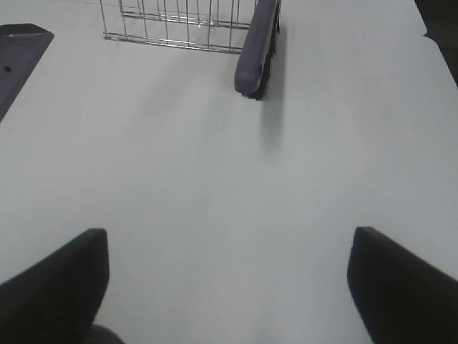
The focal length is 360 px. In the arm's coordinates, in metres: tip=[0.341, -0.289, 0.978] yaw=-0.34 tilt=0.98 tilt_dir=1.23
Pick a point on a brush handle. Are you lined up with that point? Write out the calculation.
Brush handle: at (255, 50)
Going straight down, the gripper lands: below the image
Offset right in the image ≈ 0.035 m
Offset up in the image ≈ 0.288 m
Image right, in the arm's axes = (cos(yaw), sin(yaw)) = (cos(-0.34), sin(-0.34)) = (0.943, -0.333)
Image up, in the arm's axes = (-sin(yaw), cos(yaw)) = (0.333, 0.943)
Move = offset right × image right + offset up × image up = 0.035 × (0.943, -0.333) + 0.288 × (0.333, 0.943) = (0.129, 0.260) m
New position = tip + move = (0.341, -0.289) + (0.129, 0.260) = (0.470, -0.029) m
Distance to move = √(0.129² + 0.260²) = 0.290 m
Lined up (within 0.02 m)? 0.290 ≥ 0.02, so no
